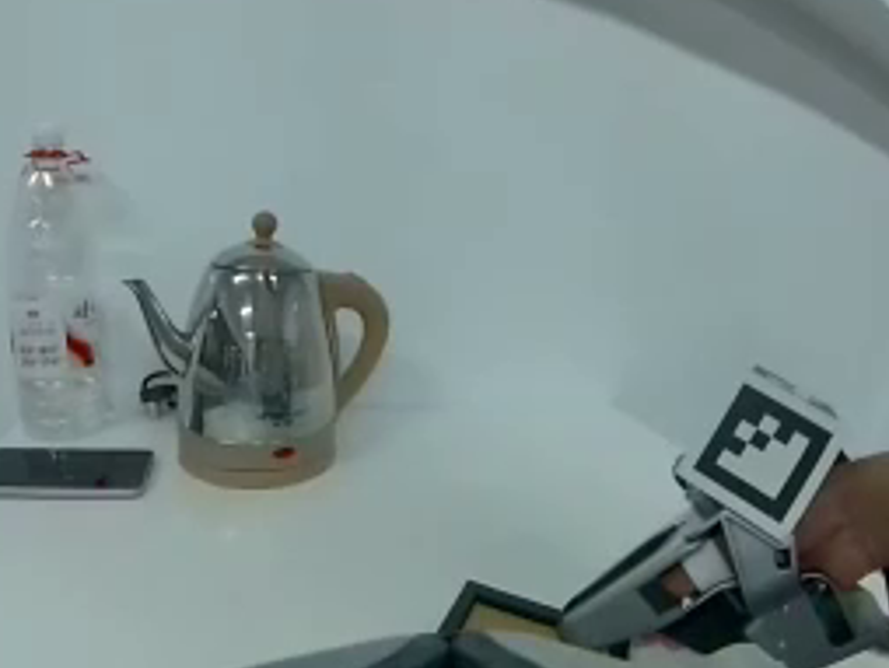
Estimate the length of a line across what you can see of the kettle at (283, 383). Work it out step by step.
Real size ≈ 22.4 cm
Opposite edges: (241, 245), (311, 476)
Size in the image = √((311 − 241)² + (476 − 245)²) = 241 px
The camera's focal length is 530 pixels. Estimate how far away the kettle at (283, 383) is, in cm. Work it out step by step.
Distance from the camera = focal length × real size ÷ size in the image = 530 × 22.4 ÷ 241 = 49.3 cm
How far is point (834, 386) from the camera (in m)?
1.02
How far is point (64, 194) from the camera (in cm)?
45.0
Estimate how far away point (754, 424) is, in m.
0.24
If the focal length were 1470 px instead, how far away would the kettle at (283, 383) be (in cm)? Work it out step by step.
Distance from the camera = focal length × real size ÷ size in the image = 1470 × 22.4 ÷ 241 = 136.6 cm
